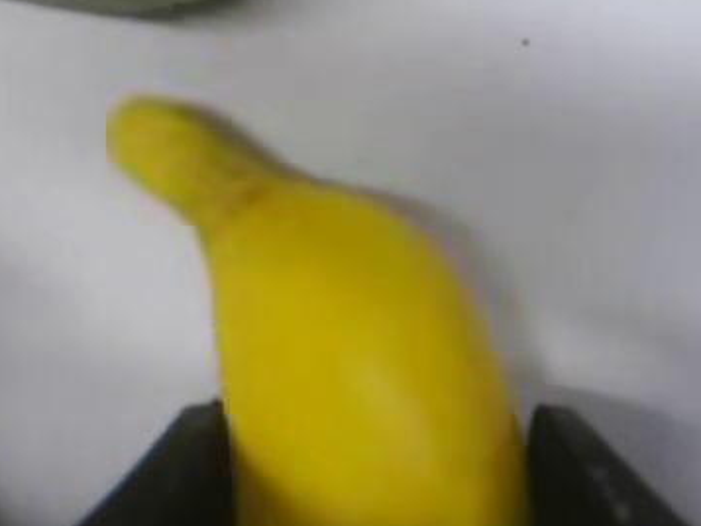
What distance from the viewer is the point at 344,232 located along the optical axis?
109mm

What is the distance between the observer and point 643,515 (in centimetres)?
9.2

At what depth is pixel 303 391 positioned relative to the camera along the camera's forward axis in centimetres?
10.0

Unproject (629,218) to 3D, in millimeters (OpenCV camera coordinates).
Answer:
(35, -6, 123)

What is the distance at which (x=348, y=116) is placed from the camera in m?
0.132

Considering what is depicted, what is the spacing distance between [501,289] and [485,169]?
0.053 feet

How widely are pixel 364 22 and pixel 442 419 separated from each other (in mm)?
61

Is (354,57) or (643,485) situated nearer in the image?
(643,485)

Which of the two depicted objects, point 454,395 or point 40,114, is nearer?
point 454,395

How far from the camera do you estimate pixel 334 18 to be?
13.4 centimetres

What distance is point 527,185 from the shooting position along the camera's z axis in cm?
12.6

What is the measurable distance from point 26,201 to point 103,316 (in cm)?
2.1

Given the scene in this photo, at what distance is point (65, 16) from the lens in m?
0.143

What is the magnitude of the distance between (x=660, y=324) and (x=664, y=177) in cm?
1.9

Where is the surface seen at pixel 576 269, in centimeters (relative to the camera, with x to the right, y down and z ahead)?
(2.9, 0.1, 12.3)

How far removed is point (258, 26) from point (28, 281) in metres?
0.049

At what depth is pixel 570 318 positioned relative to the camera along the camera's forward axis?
123mm

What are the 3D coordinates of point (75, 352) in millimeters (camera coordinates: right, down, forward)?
(-38, 12, 136)

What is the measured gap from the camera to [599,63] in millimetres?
126

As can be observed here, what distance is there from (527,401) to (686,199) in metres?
0.032
